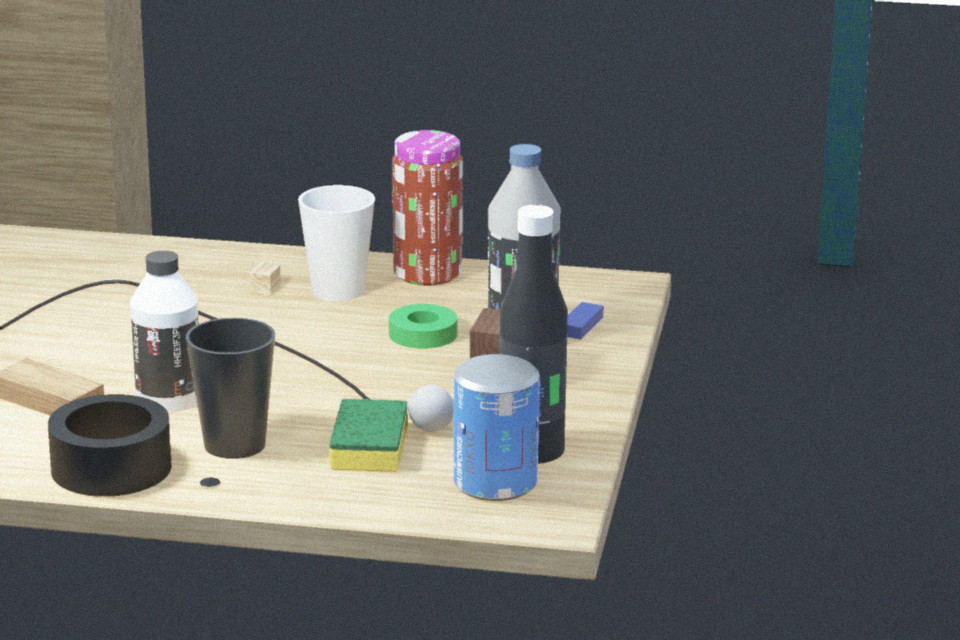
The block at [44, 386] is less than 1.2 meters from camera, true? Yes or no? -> No.
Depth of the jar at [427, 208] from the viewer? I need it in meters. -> 2.56
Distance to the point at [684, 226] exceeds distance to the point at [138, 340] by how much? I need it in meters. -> 2.90
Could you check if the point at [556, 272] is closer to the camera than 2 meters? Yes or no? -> No.
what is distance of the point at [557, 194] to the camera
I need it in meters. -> 5.37
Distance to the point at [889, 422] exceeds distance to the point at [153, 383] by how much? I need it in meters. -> 2.05
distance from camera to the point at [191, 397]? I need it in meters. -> 2.33
